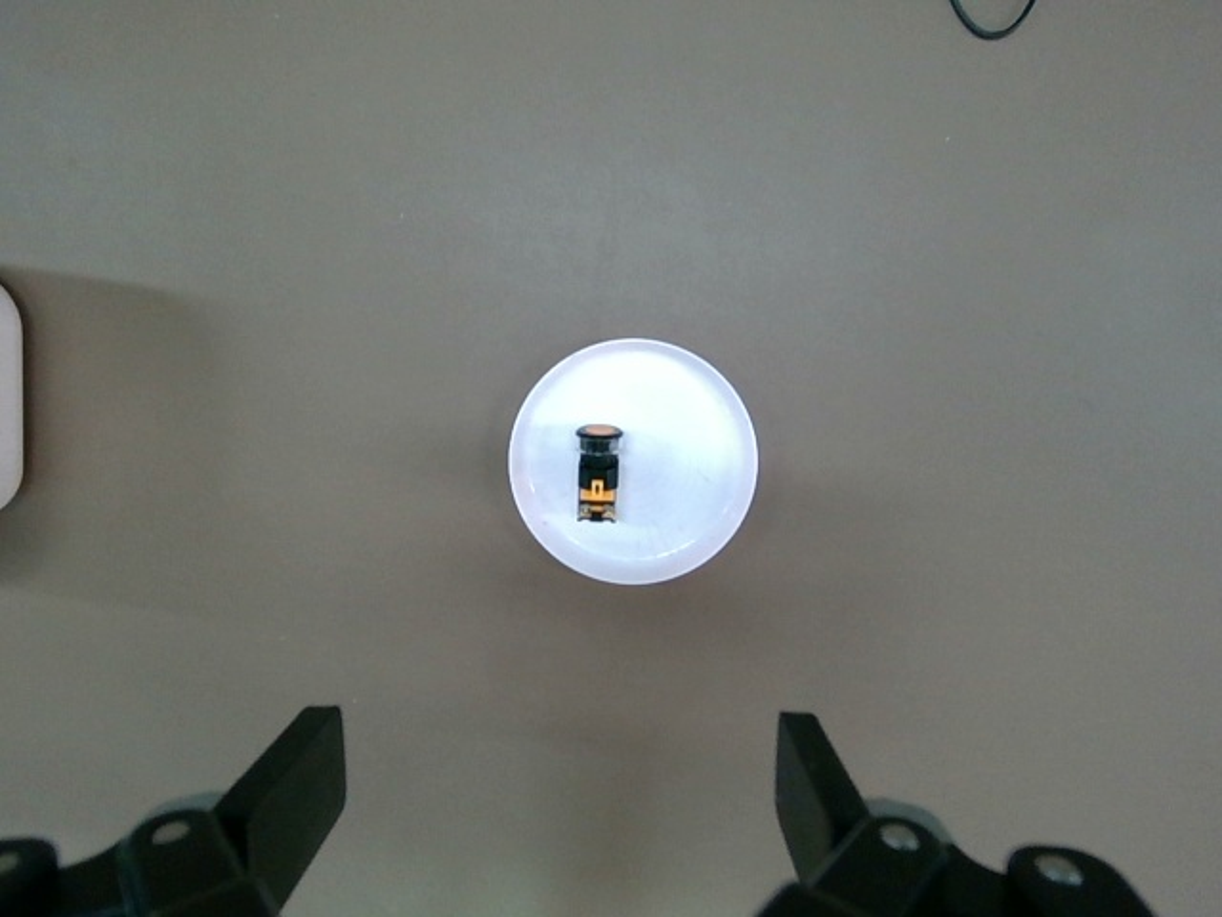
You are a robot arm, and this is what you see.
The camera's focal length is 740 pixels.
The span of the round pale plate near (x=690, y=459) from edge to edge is 18.5 centimeters.
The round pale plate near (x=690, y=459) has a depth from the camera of 56.6 centimeters.
